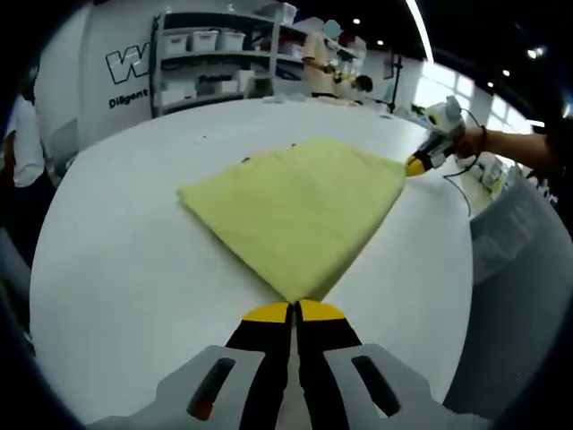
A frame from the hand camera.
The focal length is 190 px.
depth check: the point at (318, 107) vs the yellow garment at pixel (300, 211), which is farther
The point at (318, 107).

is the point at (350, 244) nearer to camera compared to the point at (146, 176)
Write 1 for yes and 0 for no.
1

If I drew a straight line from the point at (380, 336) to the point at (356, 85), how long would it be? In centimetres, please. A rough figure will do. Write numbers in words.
Two hundred fifty centimetres.

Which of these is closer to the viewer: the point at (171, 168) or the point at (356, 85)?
The point at (171, 168).

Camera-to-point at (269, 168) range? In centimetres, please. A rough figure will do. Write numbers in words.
Twenty-eight centimetres.

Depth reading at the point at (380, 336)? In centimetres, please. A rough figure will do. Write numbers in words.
Twelve centimetres.

